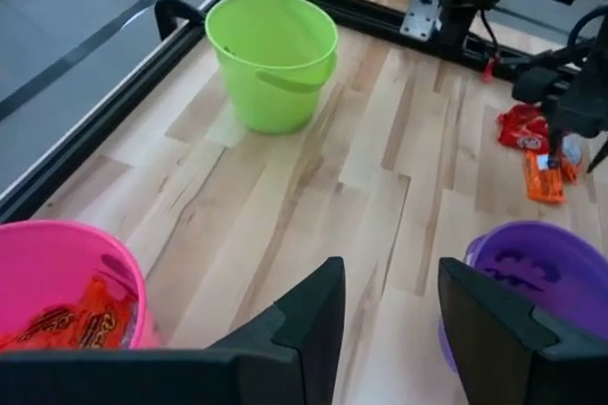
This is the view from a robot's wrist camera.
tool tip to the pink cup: 28 centimetres.
